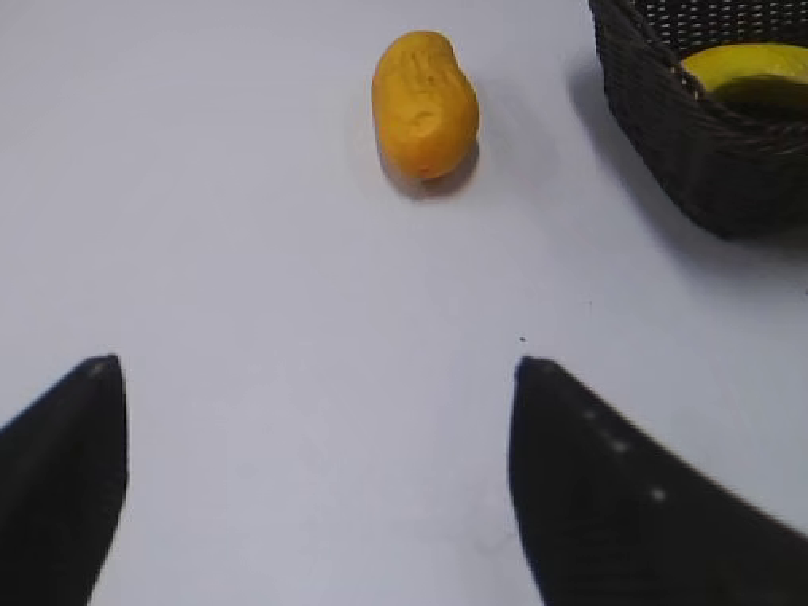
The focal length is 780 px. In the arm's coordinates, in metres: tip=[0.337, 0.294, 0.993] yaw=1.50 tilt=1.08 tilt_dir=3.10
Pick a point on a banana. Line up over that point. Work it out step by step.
Banana: at (753, 75)
Spot straight below the gripper: below the image
Offset right in the image ~ 0.244 m
Offset up in the image ~ 0.302 m
Image right, in the arm's axes = (cos(yaw), sin(yaw)) = (cos(1.50), sin(1.50)) = (0.071, 0.997)
Image up, in the arm's axes = (-sin(yaw), cos(yaw)) = (-0.997, 0.071)
Move = offset right * image right + offset up * image up = 0.244 * (0.071, 0.997) + 0.302 * (-0.997, 0.071) = (-0.284, 0.265) m
Target = tip + move = (0.337, 0.294) + (-0.284, 0.265) = (0.053, 0.559) m
Length of the move = sqrt((-0.284)**2 + 0.265**2) = 0.388 m
Lined up before moving (within 0.02 m)? 0.388 >= 0.02, so no
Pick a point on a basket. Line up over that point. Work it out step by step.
Basket: at (681, 134)
Spot straight below the gripper: below the image
Offset right in the image ~ 0.178 m
Offset up in the image ~ 0.235 m
Image right, in the arm's axes = (cos(yaw), sin(yaw)) = (cos(1.50), sin(1.50)) = (0.071, 0.997)
Image up, in the arm's axes = (-sin(yaw), cos(yaw)) = (-0.997, 0.071)
Move = offset right * image right + offset up * image up = 0.178 * (0.071, 0.997) + 0.235 * (-0.997, 0.071) = (-0.222, 0.194) m
Target = tip + move = (0.337, 0.294) + (-0.222, 0.194) = (0.115, 0.488) m
Length of the move = sqrt((-0.222)**2 + 0.194**2) = 0.295 m
Lined up before moving (within 0.02 m)? 0.295 >= 0.02, so no
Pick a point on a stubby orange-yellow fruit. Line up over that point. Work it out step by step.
Stubby orange-yellow fruit: at (425, 107)
Spot straight below the gripper: below the image
Offset right in the image ~ 0.056 m
Offset up in the image ~ 0.286 m
Image right, in the arm's axes = (cos(yaw), sin(yaw)) = (cos(1.50), sin(1.50)) = (0.071, 0.997)
Image up, in the arm's axes = (-sin(yaw), cos(yaw)) = (-0.997, 0.071)
Move = offset right * image right + offset up * image up = 0.056 * (0.071, 0.997) + 0.286 * (-0.997, 0.071) = (-0.281, 0.076) m
Target = tip + move = (0.337, 0.294) + (-0.281, 0.076) = (0.056, 0.370) m
Length of the move = sqrt((-0.281)**2 + 0.076**2) = 0.291 m
Lined up before moving (within 0.02 m)? 0.291 >= 0.02, so no
